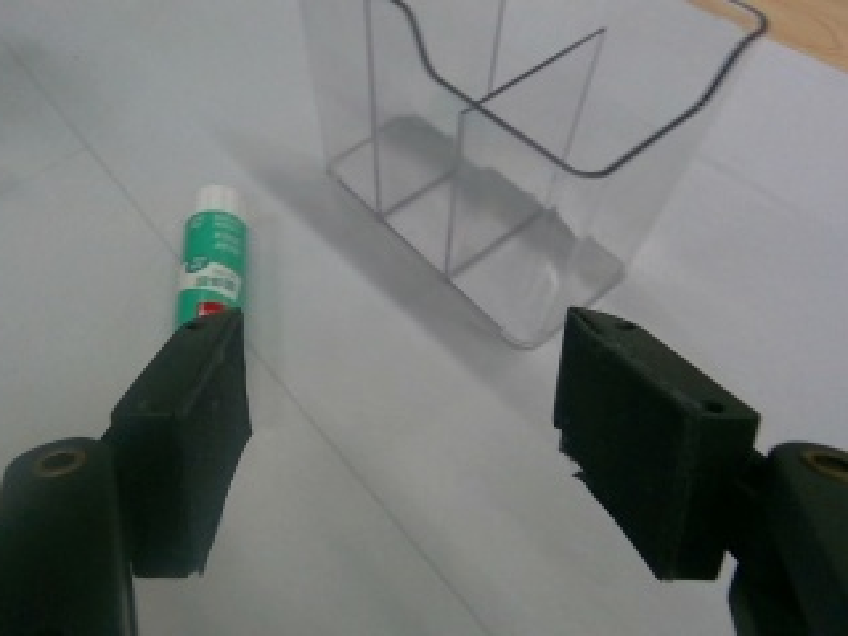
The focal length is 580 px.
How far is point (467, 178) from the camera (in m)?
0.172
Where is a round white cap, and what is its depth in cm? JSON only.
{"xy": [218, 197], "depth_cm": 22.6}
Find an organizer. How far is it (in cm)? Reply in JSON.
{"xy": [449, 99], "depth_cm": 15.6}
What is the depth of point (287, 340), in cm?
21.8
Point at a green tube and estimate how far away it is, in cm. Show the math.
Position in the image: (213, 268)
Opposite edges: (184, 254), (245, 260)
Span in pixels = sqrt((245 - 184)**2 + (260 - 254)**2) = 61 px
Physical span ~ 2.2 cm
Depth = focal length * physical span / span in pixels = 580 * 2.2 / 61 = 20.9 cm
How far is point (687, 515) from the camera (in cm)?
7.1
